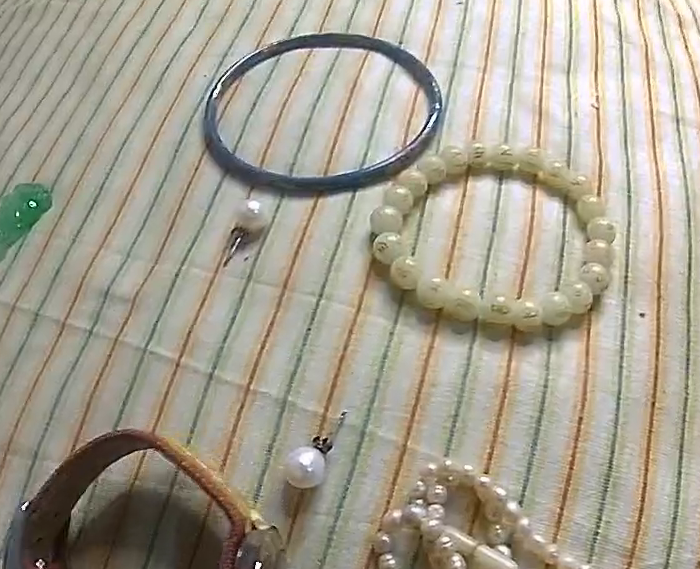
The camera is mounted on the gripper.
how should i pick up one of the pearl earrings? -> gently, minding the thin post
What's the camera depth reading for the red-strapped watch near (122, 538), in inches? -> ~4.7 inches
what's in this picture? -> some jewelry laid out on a striped cloth, including a bangle, a pale green beaded bracelet, two pearl earrings, a string of small pearly beads, a green piece at the edge and part of a watch.
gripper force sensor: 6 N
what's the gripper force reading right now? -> 6 N
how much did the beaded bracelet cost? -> can't tell from the photo
Ranking the green pendant near (14, 218) and the point at (264, 524) by distance from the camera, which comes out farther? -> The green pendant near (14, 218)
Between the point at (603, 494) and the point at (337, 18), what's closest to the camera? -> The point at (603, 494)
how far is the red-strapped watch near (122, 538) from the green pendant near (14, 218) in real life
Answer in inches. -> ~4.2 inches
